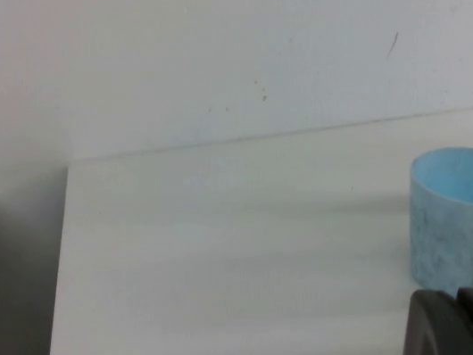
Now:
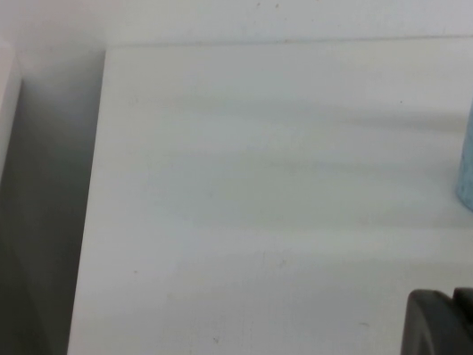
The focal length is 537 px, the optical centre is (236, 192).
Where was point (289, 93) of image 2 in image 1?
[246, 190]
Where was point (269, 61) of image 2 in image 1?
[225, 160]
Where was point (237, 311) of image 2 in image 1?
out of view
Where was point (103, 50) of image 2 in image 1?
[65, 166]
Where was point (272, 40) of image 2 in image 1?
[227, 140]
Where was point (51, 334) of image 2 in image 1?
out of view
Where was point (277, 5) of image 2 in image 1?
[227, 109]
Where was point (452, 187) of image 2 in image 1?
[408, 268]
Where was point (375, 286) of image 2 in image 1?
out of view
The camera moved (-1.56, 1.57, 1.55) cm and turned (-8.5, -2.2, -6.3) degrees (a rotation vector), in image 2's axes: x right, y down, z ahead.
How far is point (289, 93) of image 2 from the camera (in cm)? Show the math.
Match in image 1: (246, 190)
Lens distortion: small
Corrected for the turn = (246, 190) rotated by (8.5, 2.2, 6.3) degrees = (271, 112)
Parallax in y = 112 − 93 = 19 px
Pixels from centre = 112 − 192 = -80 px
Depth = (focal length × move down − pixels from centre × move ahead) ÷ parallax = (537 × 1.57 − (-80) × 1.55) ÷ 19 = (843.09 − (-124)) ÷ 19 = 967.09 ÷ 19 = 50.9 cm
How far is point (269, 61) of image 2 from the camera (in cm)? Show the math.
Match in image 1: (225, 160)
Lens distortion: small
Corrected for the turn = (225, 160) rotated by (8.5, 2.2, 6.3) degrees = (254, 79)
Parallax in y = 79 − 61 = 18 px
Pixels from centre = 79 − 192 = -113 px
Depth = (focal length × move down − pixels from centre × move ahead) ÷ parallax = (537 × 1.57 − (-113) × 1.55) ÷ 18 = (843.09 − (-175.15)) ÷ 18 = 1018.24 ÷ 18 = 56.6 cm
